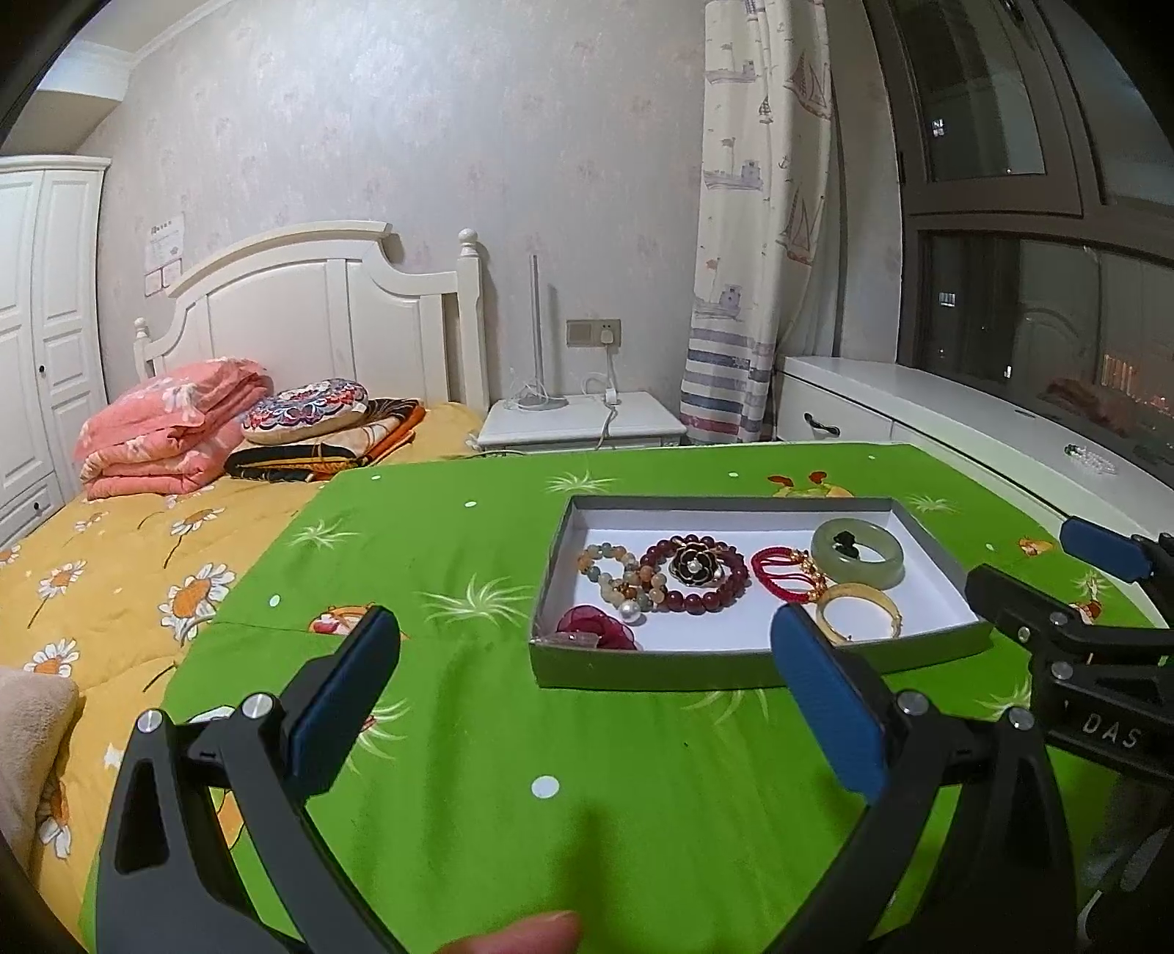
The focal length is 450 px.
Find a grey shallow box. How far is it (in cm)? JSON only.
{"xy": [731, 637], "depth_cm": 25.1}
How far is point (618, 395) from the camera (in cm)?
144.2
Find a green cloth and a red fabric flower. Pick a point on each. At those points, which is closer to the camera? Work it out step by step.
Green cloth: pixel (695, 820), depth ~ 14.9 cm
Red fabric flower: pixel (613, 634), depth ~ 23.4 cm
Comparison: 14.9 < 23.4
Answer: green cloth
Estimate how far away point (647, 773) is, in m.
0.174
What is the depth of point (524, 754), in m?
0.185
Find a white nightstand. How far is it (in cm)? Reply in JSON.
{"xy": [642, 422], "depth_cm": 117.9}
